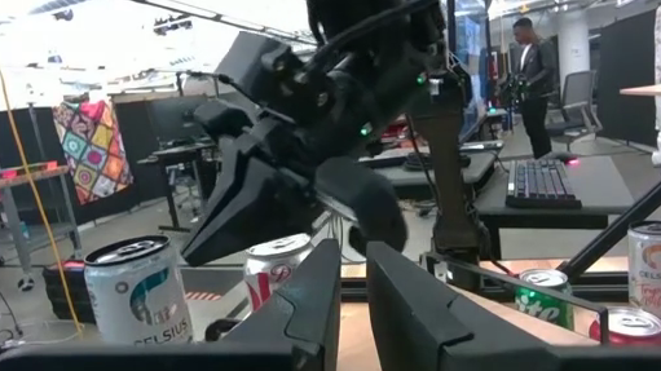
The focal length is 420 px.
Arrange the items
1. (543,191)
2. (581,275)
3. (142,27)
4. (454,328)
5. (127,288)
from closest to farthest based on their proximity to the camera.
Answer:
(454,328) → (127,288) → (581,275) → (543,191) → (142,27)

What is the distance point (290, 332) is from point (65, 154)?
5.771 metres

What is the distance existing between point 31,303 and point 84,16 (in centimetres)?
346.1

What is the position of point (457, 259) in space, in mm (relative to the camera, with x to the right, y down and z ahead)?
(215, 126, 723)

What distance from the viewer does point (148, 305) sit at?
25.6 cm

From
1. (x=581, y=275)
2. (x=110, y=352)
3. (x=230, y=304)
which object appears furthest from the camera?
(x=230, y=304)

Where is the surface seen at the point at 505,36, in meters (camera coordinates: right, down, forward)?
(1.998, -1.709, 4.859)

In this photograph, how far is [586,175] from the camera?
1208 millimetres

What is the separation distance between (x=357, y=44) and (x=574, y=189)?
1.027 m

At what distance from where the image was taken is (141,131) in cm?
507.7

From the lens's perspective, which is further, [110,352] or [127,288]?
[127,288]

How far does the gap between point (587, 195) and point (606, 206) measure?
3.20 inches

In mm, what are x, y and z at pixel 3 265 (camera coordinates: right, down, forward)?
(-3155, 772, 3883)

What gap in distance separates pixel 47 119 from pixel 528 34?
5415mm

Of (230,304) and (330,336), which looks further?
(230,304)

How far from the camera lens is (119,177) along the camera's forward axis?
5227 mm

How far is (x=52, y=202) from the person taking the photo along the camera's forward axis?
3959mm

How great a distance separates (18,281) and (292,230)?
440.5 cm

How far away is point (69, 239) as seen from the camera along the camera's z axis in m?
4.115

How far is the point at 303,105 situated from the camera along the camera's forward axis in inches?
9.41

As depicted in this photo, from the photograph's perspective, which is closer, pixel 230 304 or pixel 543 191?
pixel 543 191

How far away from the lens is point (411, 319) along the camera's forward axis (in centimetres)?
6.9

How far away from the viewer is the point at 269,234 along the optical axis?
0.867 ft
